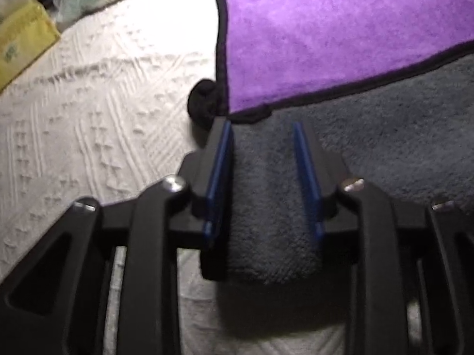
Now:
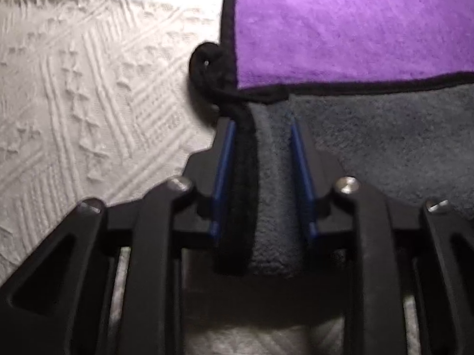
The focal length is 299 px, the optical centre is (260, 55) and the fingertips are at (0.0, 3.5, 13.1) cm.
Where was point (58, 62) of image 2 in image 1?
[88, 122]
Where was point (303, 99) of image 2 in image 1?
[284, 112]
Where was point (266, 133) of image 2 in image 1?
[249, 150]
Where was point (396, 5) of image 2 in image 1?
out of view
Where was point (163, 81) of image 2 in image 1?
[169, 121]
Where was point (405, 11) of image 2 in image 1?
out of view
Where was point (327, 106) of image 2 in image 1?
[310, 114]
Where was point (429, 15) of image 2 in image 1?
out of view
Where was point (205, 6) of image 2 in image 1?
[203, 48]
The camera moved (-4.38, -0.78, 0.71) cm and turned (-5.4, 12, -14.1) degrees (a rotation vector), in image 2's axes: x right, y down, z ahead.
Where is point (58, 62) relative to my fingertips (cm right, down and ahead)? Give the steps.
Same point in image 1: (88, 122)
Lens distortion: large, but it mostly cancels out here
Without the rotation = (88, 122) rotated by (5.4, -12, 14.1) degrees = (-15, 43)
Parallax in x = -15 − 58 = -73 px
Pixels from centre = -15 − 260 = -275 px
Depth = (focal length × move right − pixels from centre × move ahead) / parallax = (299 × (-4.38) − (-275) × 0.71) / (-73) = (-1309.62 − (-195.25)) / (-73) = -1114.37 / (-73) = 15.3 cm
Right of the camera ≈ -12.4 cm
Down from the camera ≈ 0.4 cm
Offset = (right, down, depth) − fingertips = (-12.4, 0.4, 15.3) − (0.0, 3.5, 13.1) = (-12.4, -3.1, 2.2) cm
If I closed now, would that point be between the fingertips? no
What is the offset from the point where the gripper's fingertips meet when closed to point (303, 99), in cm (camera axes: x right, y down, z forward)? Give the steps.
Same point in image 1: (284, 112)
Lens distortion: small
Without the rotation = (284, 112) rotated by (5.4, -12, 14.1) degrees = (211, 80)
Parallax in x = 211 − 303 = -92 px
Pixels from centre = 211 − 260 = -49 px
Depth = (focal length × move right − pixels from centre × move ahead) / parallax = (299 × (-4.38) − (-49) × 0.71) / (-92) = (-1309.62 − (-34.79)) / (-92) = -1274.83 / (-92) = 13.9 cm
Right of the camera = (x − centre x) × depth / focal length = (303 − 260) × 13.9 / 299 = 2.0 cm
Down from the camera = (y − centre y) × depth / focal length = (99 − 55) × 13.9 / 299 = 2.0 cm
Offset = (right, down, depth) − fingertips = (2.0, 2.0, 13.9) − (0.0, 3.5, 13.1) = (2.0, -1.5, 0.8) cm
If I closed now, would that point be between the fingertips? maybe
